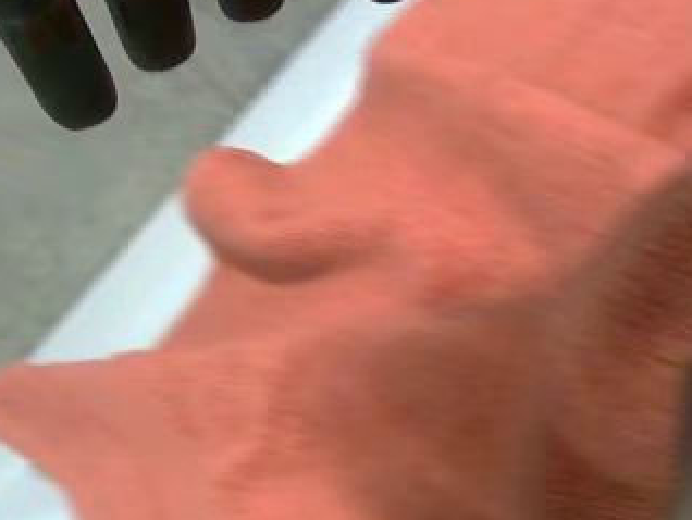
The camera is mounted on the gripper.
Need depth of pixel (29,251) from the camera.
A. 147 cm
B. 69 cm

B

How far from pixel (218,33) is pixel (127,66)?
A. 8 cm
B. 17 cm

A

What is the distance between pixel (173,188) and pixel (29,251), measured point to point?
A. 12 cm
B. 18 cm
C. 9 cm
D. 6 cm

A

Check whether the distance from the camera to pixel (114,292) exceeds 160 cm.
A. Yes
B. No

B

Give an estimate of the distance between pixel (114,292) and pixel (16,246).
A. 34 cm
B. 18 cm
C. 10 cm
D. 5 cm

C

